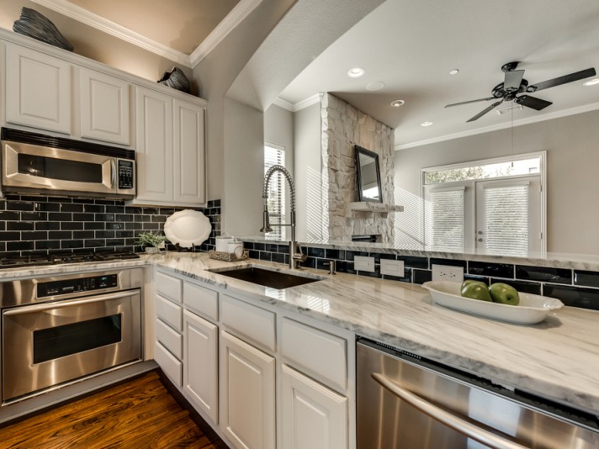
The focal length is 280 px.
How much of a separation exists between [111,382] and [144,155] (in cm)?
177

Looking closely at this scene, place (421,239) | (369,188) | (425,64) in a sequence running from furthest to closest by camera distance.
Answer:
1. (421,239)
2. (369,188)
3. (425,64)

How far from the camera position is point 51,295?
1.66m

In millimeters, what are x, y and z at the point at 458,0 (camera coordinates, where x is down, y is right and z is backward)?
(-1694, 1199, -2133)

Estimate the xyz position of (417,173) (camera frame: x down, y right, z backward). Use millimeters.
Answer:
(-1063, 2452, -5871)

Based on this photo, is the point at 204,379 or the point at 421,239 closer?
the point at 204,379

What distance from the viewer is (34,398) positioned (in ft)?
5.52

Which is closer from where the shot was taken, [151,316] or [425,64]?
[151,316]

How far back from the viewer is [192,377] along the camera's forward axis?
1.56m

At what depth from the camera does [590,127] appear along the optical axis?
4.15 metres

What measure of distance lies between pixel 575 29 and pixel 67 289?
4.47m

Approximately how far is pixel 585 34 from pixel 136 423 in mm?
4645

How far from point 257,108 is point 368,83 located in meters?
1.55

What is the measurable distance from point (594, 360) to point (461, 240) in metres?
5.36

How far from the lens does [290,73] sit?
7.11ft

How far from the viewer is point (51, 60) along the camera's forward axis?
1903 millimetres

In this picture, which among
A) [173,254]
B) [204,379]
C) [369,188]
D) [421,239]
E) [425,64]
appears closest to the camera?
[204,379]

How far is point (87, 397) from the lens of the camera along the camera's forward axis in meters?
1.84

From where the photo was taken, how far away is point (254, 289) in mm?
1139

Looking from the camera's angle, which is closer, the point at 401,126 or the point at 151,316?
the point at 151,316

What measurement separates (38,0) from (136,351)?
2.76 metres

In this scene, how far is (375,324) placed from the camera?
29.9 inches

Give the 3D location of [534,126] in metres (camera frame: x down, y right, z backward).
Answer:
(-1.59, 3.80, -4.61)
